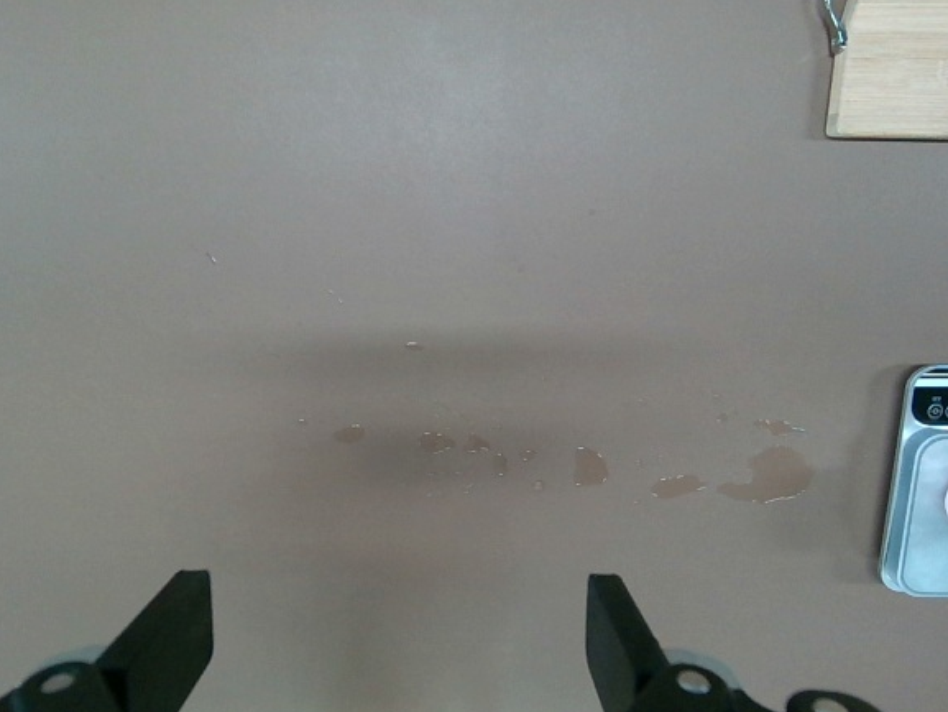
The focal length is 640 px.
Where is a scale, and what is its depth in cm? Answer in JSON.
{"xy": [920, 563], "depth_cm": 52.8}
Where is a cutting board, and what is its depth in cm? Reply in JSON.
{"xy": [899, 69], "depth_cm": 47.1}
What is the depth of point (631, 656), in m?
0.115
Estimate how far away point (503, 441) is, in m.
0.550
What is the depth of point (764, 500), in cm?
55.6
